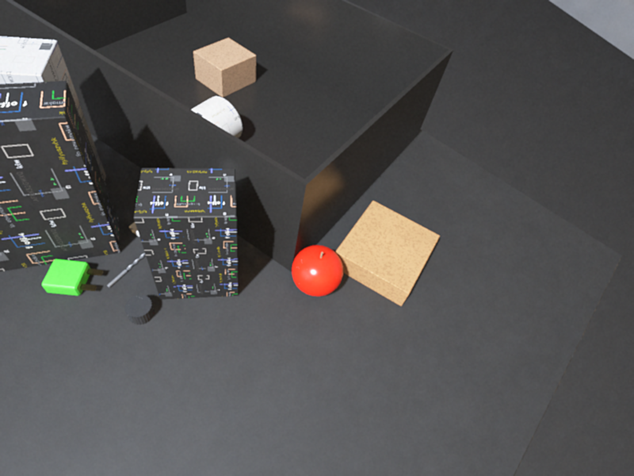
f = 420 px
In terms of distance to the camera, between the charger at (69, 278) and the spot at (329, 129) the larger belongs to the spot at (329, 129).
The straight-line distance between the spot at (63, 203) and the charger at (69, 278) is 10 cm.
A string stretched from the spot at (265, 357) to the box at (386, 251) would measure 21 cm.
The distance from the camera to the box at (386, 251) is 57 cm.
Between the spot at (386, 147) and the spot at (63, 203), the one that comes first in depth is the spot at (63, 203).
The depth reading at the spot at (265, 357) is 49 cm.
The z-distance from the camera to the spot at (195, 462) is 42 cm.
